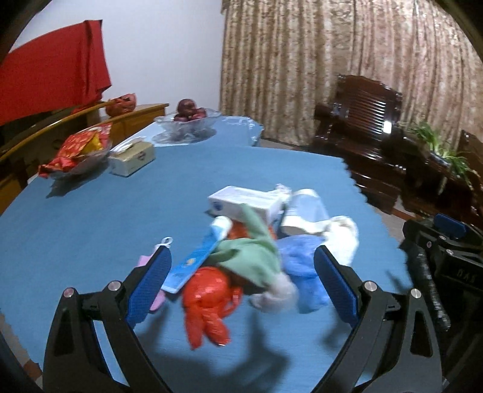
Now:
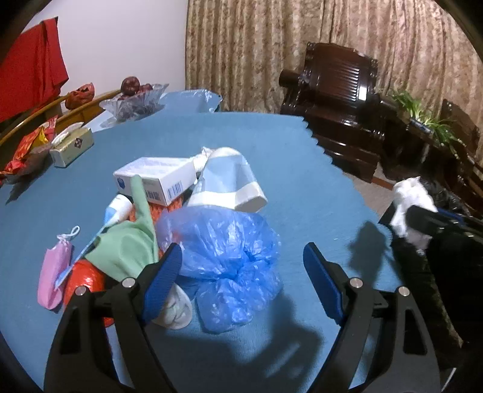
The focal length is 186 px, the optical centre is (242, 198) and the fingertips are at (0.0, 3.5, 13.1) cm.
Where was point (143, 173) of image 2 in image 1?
[248, 202]
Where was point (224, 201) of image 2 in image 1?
[308, 228]
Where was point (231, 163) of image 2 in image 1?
[312, 203]
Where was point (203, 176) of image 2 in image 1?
[296, 209]
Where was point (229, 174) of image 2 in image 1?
[313, 210]
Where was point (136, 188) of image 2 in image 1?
[251, 214]
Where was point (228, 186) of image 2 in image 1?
[311, 218]
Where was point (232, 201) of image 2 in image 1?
[313, 228]
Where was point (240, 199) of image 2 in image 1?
[318, 228]
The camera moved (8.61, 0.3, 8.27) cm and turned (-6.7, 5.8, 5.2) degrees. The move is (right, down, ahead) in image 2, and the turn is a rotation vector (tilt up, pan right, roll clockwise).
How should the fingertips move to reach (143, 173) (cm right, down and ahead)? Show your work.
Same point in image 1: (248, 202)
Lens distortion: too large to triangulate
Depth ~ 18.0 cm
Right of the camera ~ -10.7 cm
Down from the camera ~ -2.7 cm
Offset = (right, down, depth) - fingertips = (-10.7, -2.7, 18.0) - (0.0, 3.5, 13.1) = (-10.7, -6.2, 4.9) cm
Between the fingers? no
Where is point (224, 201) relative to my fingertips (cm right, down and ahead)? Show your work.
Same point in image 1: (308, 228)
Lens distortion: small
Corrected for the turn = (308, 228) rotated by (6.7, -5.8, -5.2) degrees = (288, 200)
Parallax in x = 288 - 224 = 64 px
Pixels from centre = 288 - 242 = 46 px
Depth = (focal length * move right - pixels from centre * move ahead) / parallax = (186 * 8.61 - 46 * 8.27) / 64 = (1601.46 - 380.42) / 64 = 1221.04 / 64 = 19.1 cm
Right of the camera = (x - centre x) * depth / focal length = (224 - 242) * 19.1 / 186 = -1.8 cm
Down from the camera = (y - centre y) * depth / focal length = (201 - 198) * 19.1 / 186 = 0.3 cm
Offset = (right, down, depth) - fingertips = (-1.8, 0.3, 19.1) - (0.0, 3.5, 13.1) = (-1.8, -3.2, 6.0) cm
Between the fingers? no
